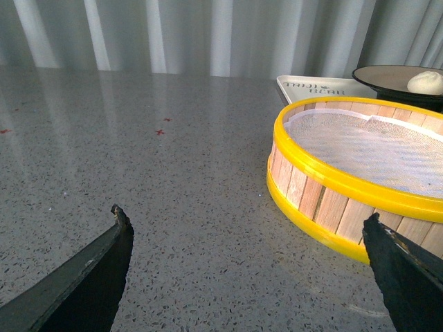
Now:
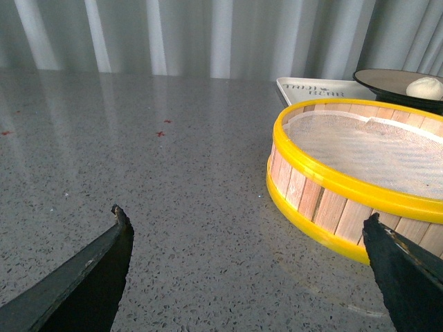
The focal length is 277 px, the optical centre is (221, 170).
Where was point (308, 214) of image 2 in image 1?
[309, 213]
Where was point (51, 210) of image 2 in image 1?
[49, 209]
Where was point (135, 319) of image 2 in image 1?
[134, 320]
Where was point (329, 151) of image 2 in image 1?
[330, 150]
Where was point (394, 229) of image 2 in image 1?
[396, 229]
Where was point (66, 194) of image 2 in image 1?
[65, 193]
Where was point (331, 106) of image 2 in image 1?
[332, 105]
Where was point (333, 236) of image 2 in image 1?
[334, 235]
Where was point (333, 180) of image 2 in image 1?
[334, 178]
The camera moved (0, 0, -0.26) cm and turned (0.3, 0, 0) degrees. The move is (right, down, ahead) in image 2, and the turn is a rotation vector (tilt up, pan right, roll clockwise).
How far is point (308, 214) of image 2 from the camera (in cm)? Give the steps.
Match in image 1: (309, 213)
Lens distortion: small
Without the rotation = (309, 213) rotated by (-0.3, 0, 0) degrees = (309, 214)
Parallax in x = 309 - 308 = 1 px, too small to triangulate
Estimated depth ≈ 23.3 cm
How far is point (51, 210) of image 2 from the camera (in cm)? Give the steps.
Match in image 1: (49, 209)
Lens distortion: small
Without the rotation = (49, 209) rotated by (-0.3, 0, 0) degrees = (49, 210)
Parallax in x = 49 - 51 = -2 px, too small to triangulate
Estimated depth ≈ 25.2 cm
